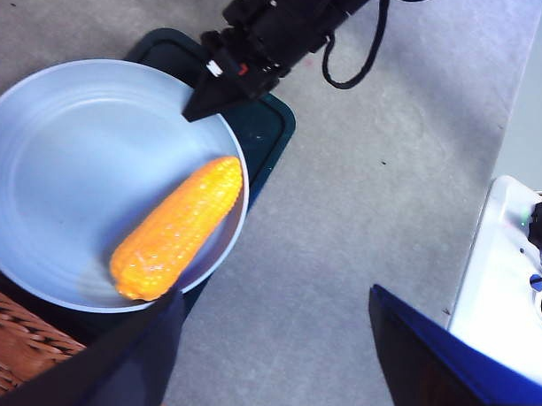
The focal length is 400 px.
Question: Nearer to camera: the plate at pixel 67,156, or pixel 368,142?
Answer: The plate at pixel 67,156

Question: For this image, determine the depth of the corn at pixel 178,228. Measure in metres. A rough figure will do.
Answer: 0.30 m

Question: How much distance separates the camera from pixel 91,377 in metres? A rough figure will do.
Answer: 0.08 m

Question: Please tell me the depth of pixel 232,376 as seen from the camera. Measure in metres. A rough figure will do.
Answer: 0.32 m

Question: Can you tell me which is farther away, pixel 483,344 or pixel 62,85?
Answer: Pixel 483,344

